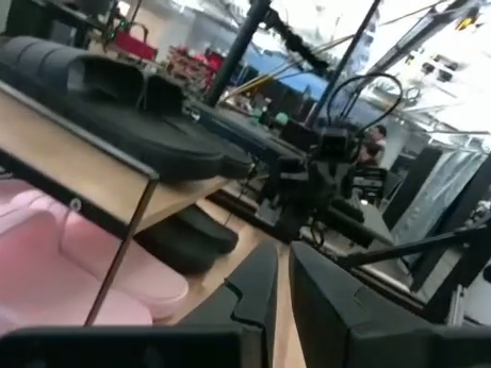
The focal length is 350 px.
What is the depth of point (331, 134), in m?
0.564
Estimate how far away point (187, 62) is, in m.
3.897
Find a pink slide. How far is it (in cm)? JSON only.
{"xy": [148, 281], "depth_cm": 35.0}
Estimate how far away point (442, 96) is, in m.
3.666
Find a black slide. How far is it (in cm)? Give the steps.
Location: (86, 85)
Opposite edges: (12, 38), (219, 166)
Apparent size = sqrt((219 - 12)^2 + (166 - 38)^2) = 243 px
Physical size ≈ 23.1 cm
Distance from the camera = focal length * physical size / apparent size = 350 * 23.1 / 243 = 33.3 cm
